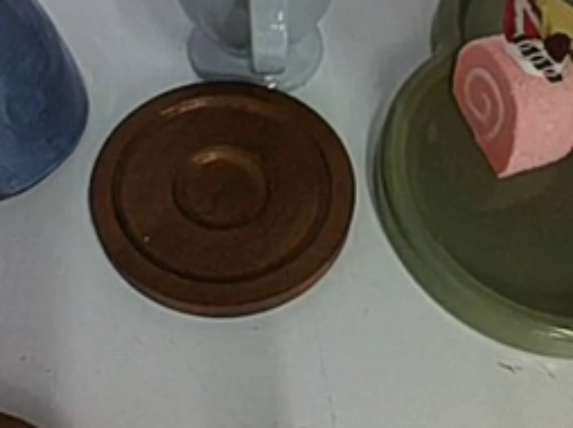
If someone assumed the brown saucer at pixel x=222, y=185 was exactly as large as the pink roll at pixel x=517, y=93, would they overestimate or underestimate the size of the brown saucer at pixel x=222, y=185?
underestimate
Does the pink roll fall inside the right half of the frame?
yes
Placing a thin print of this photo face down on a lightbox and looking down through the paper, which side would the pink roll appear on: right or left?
left
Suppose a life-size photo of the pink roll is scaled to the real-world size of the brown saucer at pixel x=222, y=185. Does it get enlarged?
yes
